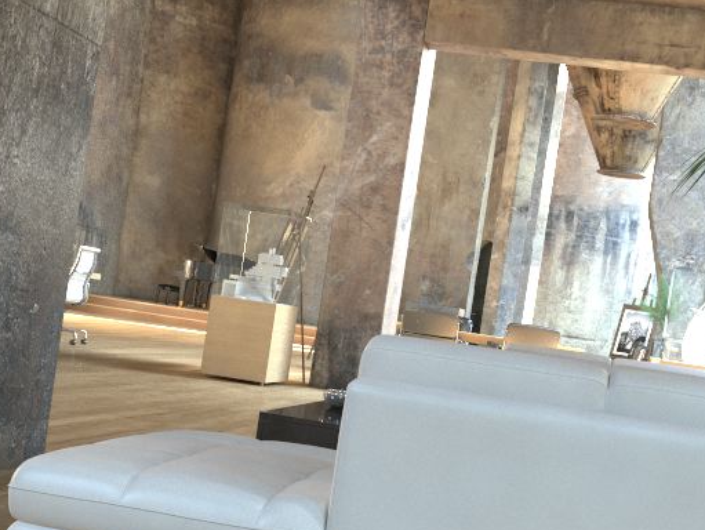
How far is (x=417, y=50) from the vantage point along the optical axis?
11.3 metres

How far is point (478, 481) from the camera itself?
237cm

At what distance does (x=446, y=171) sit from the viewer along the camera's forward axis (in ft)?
59.9

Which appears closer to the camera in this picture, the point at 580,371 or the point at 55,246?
the point at 580,371

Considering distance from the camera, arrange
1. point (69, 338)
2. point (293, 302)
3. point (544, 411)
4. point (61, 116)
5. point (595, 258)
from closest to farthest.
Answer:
1. point (544, 411)
2. point (61, 116)
3. point (69, 338)
4. point (595, 258)
5. point (293, 302)

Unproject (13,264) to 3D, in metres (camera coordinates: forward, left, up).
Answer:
(4.38, 1.21, 0.00)

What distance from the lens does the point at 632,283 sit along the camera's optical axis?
79.4 feet

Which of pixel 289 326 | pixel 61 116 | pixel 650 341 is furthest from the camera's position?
pixel 650 341

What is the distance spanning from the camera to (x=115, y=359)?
36.9ft

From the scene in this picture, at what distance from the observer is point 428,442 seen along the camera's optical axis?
2.40 meters

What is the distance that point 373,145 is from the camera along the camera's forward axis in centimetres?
1137

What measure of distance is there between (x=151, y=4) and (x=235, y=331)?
57.0ft

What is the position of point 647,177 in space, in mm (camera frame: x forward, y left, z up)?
(24285, -5940, 1753)

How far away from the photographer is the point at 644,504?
2303 millimetres

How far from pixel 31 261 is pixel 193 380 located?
5.65 meters

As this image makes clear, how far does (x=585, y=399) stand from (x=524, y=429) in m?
0.18

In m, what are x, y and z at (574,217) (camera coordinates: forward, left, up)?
(24.19, -4.45, 0.94)

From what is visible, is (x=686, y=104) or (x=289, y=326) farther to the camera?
(x=686, y=104)

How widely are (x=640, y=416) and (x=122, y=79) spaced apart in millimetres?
24074

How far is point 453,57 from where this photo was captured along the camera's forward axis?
18.4m

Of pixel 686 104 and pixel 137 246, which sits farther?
pixel 137 246

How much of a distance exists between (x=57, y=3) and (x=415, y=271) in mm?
13973

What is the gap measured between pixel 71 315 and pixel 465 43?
11428 millimetres
